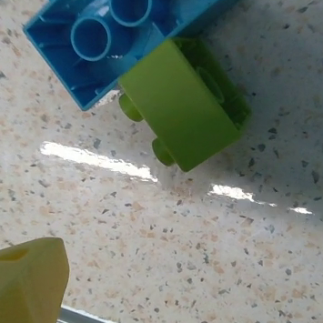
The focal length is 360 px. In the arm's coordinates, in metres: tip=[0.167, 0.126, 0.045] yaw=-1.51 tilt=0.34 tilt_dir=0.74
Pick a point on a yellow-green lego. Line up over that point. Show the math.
Yellow-green lego: pixel (181, 106)
Going straight down, the gripper lands at: (223, 198)
Offset right in the image ≈ -0.007 m
Offset up in the image ≈ 0.038 m
Image right, in the arm's axes = (cos(yaw), sin(yaw)) = (cos(-1.51), sin(-1.51)) = (0.061, -0.998)
Image up, in the arm's axes = (-sin(yaw), cos(yaw)) = (0.998, 0.061)
Move = offset right · image right + offset up · image up = -0.007 · (0.061, -0.998) + 0.038 · (0.998, 0.061) = (0.037, 0.009) m
Goal = tip + move = (0.167, 0.126) + (0.037, 0.009) = (0.204, 0.135) m
Length of the move = √(0.037² + 0.009²) = 0.038 m
Lined up to begin with (within 0.02 m)? 0.038 ≥ 0.02, so no
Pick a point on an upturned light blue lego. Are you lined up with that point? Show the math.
Upturned light blue lego: pixel (131, 2)
Going straight down, the gripper lands at: (223, 198)
Offset right in the image ≈ -0.026 m
Offset up in the image ≈ 0.067 m
Image right, in the arm's axes = (cos(yaw), sin(yaw)) = (cos(-1.51), sin(-1.51)) = (0.061, -0.998)
Image up, in the arm's axes = (-sin(yaw), cos(yaw)) = (0.998, 0.061)
Move = offset right · image right + offset up · image up = -0.026 · (0.061, -0.998) + 0.067 · (0.998, 0.061) = (0.065, 0.030) m
Goal = tip + move = (0.167, 0.126) + (0.065, 0.030) = (0.232, 0.156) m
Length of the move = √(0.065² + 0.030²) = 0.072 m
Lined up (within 0.02 m)? 0.072 ≥ 0.02, so no
